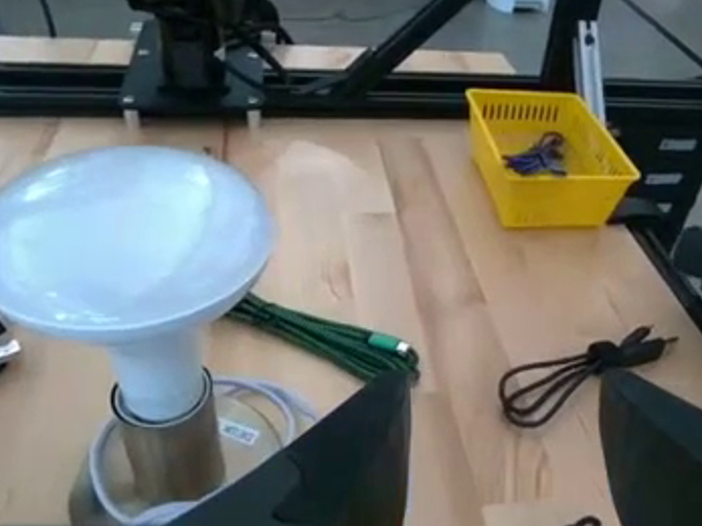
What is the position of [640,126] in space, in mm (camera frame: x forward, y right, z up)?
(692, 320, 152)

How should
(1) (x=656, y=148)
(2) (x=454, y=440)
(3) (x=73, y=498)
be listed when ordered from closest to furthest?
(3) (x=73, y=498) → (2) (x=454, y=440) → (1) (x=656, y=148)

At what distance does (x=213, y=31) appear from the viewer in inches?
24.10

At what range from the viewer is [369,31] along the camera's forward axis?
3132 millimetres

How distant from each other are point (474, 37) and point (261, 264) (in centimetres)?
328.0

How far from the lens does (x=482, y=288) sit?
18.47 inches

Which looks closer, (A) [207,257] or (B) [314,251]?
(A) [207,257]

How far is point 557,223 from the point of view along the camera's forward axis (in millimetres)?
521

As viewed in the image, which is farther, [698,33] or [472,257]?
[698,33]

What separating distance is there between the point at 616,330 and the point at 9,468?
369 mm

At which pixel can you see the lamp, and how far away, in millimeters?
(120,274), 215 millimeters

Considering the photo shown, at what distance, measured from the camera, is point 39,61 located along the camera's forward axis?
27.37 inches

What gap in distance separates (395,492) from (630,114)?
2.283ft

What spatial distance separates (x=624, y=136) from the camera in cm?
69.8

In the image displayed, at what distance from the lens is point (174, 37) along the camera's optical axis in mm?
612

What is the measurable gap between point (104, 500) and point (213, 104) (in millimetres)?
411

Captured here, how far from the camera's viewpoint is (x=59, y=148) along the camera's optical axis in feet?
1.963

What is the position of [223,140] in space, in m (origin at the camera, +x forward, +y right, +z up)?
(0.621, -0.112, 0.110)
